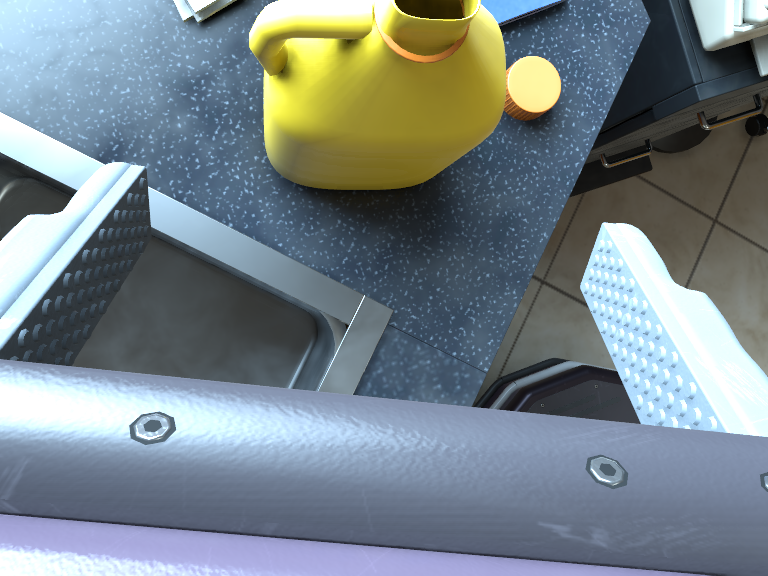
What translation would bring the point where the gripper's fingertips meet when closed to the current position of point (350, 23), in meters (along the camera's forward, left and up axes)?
(0.150, 0.014, 0.113)

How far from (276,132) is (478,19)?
14.1 cm

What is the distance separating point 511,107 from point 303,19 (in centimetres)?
27.9

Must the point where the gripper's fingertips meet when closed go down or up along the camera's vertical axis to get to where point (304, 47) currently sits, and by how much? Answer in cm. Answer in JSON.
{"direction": "up", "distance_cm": 11.5}

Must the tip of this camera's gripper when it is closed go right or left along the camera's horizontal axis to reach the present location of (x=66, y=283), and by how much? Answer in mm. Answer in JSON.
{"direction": "left", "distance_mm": 54}

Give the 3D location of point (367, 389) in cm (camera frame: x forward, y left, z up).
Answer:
(53.3, 1.4, -8.3)

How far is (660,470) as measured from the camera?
0.074 meters

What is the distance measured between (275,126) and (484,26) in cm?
13.6

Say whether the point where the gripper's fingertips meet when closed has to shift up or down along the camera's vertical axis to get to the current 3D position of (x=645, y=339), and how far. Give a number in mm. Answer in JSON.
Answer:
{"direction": "down", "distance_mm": 25}

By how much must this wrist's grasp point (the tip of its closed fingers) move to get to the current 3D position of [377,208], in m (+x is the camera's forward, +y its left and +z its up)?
(0.374, 0.003, 0.051)

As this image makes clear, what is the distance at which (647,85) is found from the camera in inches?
33.09

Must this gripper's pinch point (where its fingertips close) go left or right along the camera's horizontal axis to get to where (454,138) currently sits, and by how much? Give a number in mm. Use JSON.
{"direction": "right", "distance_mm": 44}

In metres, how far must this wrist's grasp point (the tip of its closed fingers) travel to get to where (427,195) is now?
0.389

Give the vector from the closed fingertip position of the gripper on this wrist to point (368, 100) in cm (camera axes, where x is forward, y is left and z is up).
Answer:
(18.5, 0.6, 8.6)

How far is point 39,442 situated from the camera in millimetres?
66

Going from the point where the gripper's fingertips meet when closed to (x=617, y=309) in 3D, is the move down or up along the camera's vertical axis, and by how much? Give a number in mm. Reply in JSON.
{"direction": "down", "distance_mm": 20}

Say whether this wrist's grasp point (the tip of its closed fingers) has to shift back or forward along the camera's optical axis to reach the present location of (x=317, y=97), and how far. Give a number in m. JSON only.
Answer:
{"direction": "forward", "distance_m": 0.191}

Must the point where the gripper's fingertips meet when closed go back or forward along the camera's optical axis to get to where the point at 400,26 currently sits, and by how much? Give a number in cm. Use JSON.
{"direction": "forward", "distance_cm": 13.6}

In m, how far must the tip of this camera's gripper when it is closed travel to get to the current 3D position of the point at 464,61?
0.204

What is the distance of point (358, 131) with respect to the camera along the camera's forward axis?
370mm
